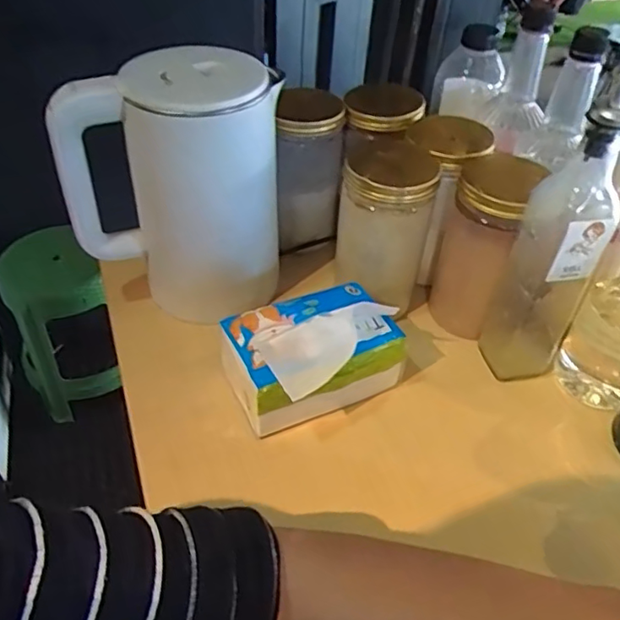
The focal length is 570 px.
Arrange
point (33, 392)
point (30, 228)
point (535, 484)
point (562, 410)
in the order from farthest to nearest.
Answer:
point (33, 392) > point (30, 228) > point (562, 410) > point (535, 484)

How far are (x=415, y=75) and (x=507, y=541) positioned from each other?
1.675ft

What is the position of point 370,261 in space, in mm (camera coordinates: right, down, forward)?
(61, -49, 575)

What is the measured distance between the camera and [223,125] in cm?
46.9

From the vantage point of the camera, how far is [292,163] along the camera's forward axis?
2.007ft

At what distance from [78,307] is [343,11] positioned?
1124mm

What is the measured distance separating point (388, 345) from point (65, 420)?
139.8 cm

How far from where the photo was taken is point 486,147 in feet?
1.834

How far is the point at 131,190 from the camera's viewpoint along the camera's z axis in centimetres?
56.3

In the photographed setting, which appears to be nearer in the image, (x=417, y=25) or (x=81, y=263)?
(x=417, y=25)

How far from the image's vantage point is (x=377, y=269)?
0.582 m

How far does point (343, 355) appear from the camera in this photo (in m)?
0.471

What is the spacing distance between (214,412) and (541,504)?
28.9 cm

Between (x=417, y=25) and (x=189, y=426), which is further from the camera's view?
(x=417, y=25)

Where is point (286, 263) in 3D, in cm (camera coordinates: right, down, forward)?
(-2.7, -5.5, 67.8)

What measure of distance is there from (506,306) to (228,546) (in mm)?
351

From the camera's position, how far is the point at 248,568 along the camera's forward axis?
300mm

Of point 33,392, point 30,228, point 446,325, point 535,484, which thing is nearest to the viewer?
point 535,484

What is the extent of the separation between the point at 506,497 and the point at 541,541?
0.136 feet

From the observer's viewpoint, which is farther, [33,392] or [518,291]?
[33,392]

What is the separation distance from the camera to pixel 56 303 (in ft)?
4.616

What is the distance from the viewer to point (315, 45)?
1.726 meters

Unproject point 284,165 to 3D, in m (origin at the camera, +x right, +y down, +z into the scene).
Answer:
(-0.028, -0.154, 0.612)
